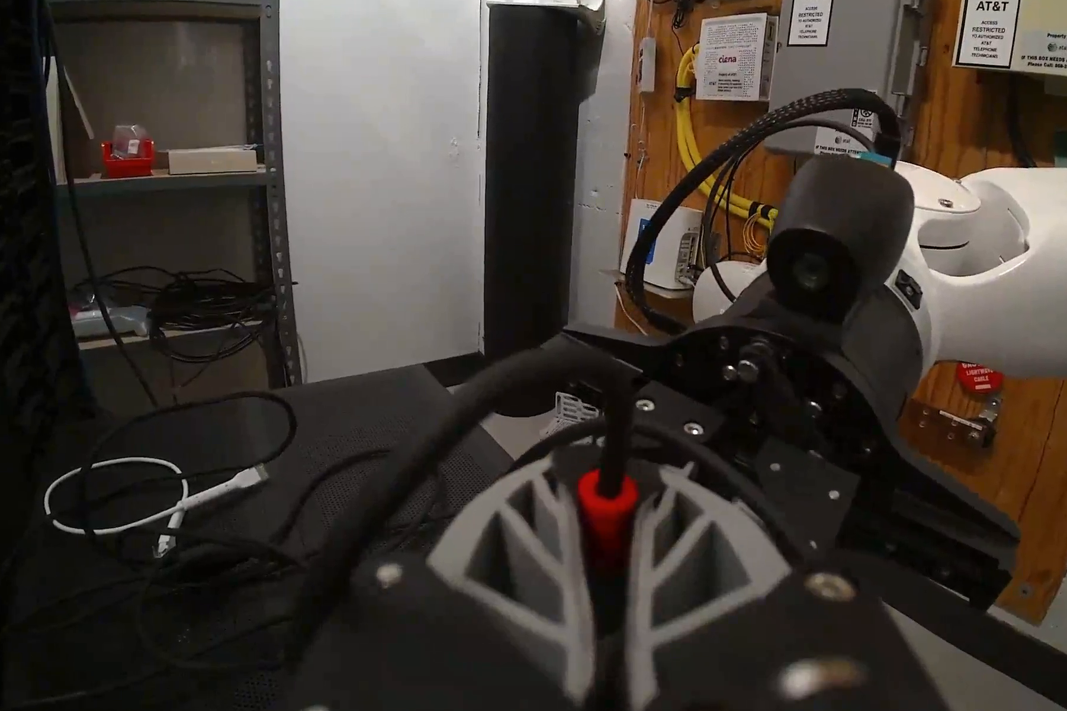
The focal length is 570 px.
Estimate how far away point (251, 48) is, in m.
1.32
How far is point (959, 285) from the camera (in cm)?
22.5
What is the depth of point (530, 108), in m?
1.59
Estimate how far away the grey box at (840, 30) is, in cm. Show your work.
Actual size ≈ 24.3 cm
Edges: (778, 22), (924, 42)
Size in pixels = √((924 - 778)² + (42 - 22)²) = 147 px
Depth = focal length × actual size / size in pixels = 570 × 24.3 / 147 = 94.2 cm
